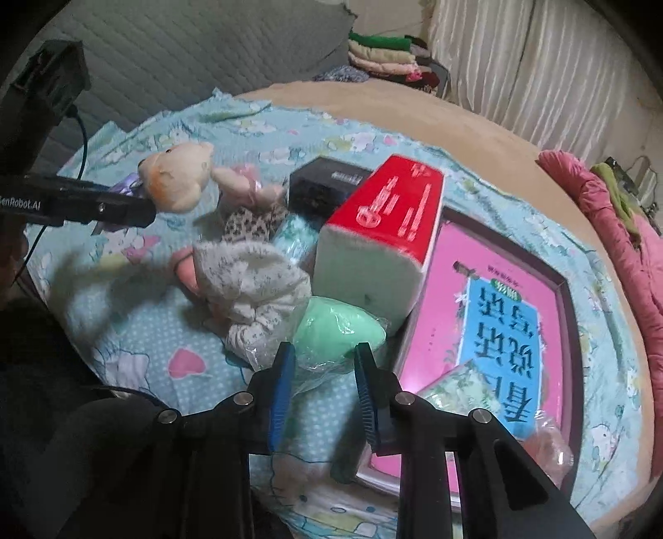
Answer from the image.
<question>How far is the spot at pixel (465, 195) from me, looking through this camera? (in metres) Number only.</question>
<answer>0.396</answer>
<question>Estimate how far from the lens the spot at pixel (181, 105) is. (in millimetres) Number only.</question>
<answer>534</answer>
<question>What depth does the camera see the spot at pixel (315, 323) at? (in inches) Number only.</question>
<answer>5.0</answer>
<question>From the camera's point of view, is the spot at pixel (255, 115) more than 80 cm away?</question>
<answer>No.</answer>
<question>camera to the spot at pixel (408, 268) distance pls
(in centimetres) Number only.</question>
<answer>15.2</answer>
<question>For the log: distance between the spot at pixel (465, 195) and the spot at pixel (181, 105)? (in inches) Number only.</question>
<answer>31.3</answer>
